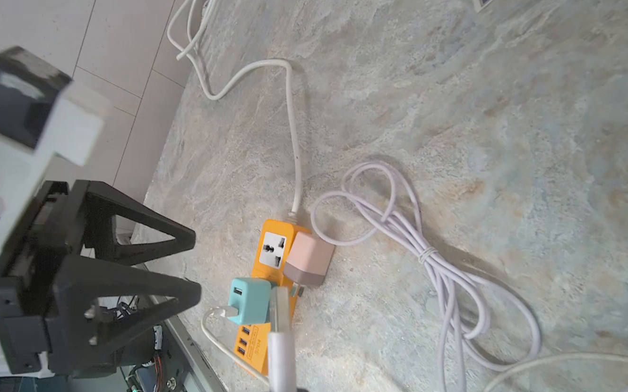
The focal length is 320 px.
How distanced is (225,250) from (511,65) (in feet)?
1.22

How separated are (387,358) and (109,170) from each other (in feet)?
2.15

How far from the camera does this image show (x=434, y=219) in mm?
284

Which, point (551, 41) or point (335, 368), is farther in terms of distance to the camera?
point (335, 368)

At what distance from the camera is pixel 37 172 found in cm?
15.3

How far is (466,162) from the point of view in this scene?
28.1 cm

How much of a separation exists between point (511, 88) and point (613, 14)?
66 mm

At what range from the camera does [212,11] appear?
24.30 inches

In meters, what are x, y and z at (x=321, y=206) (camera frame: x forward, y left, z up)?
(0.359, -0.006, -0.013)

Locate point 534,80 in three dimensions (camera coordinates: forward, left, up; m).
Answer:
(0.268, -0.165, 0.080)

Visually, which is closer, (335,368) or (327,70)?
(335,368)

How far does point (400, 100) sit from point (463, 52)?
0.06m

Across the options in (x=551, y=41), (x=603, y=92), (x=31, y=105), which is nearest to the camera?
(x=31, y=105)

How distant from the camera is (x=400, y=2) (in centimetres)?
36.1

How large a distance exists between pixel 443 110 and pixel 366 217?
0.11 meters

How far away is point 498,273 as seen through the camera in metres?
0.25

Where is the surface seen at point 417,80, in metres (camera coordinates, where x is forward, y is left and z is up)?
(0.327, -0.097, 0.101)

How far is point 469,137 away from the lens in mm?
285

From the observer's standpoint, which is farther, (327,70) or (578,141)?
(327,70)

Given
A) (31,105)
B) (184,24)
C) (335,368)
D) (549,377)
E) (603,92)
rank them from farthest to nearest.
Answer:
(184,24) > (335,368) > (603,92) > (549,377) > (31,105)

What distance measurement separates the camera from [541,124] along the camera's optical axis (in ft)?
0.84

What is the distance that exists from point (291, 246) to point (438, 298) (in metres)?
0.14

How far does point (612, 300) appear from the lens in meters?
0.21
